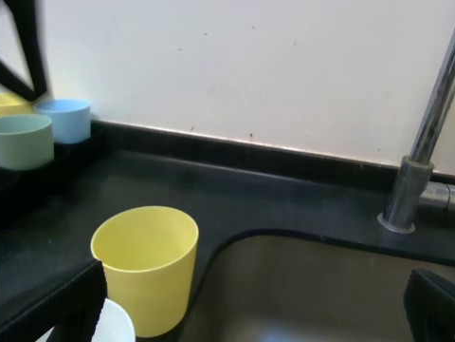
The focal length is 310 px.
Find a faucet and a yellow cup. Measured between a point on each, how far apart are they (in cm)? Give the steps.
Faucet: at (416, 193), depth ≈ 38.1 cm
Yellow cup: at (144, 240), depth ≈ 26.1 cm
Difference in the image plane ≈ 29.3 cm
Depth difference = 38.1 - 26.1 = 12.0 cm
Total distance = √(difference in the image plane² + depth difference²) = √(29.3² + 12.0²) = 31.7 cm
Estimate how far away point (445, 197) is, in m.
0.383
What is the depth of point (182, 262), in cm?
21.9
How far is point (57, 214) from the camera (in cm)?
36.8
